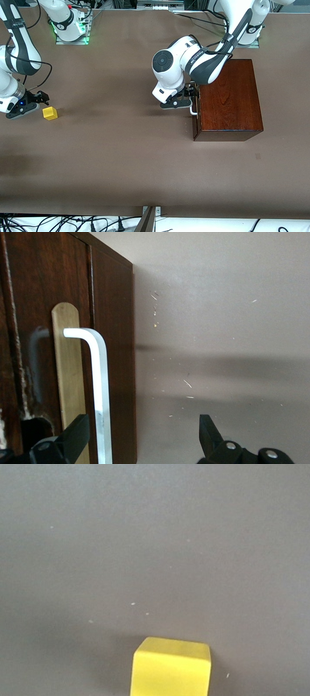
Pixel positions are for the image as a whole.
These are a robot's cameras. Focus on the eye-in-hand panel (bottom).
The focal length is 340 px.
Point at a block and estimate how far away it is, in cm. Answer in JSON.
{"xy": [169, 683], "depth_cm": 21.3}
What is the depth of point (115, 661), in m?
0.26
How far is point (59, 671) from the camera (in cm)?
26.2
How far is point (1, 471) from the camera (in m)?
0.24
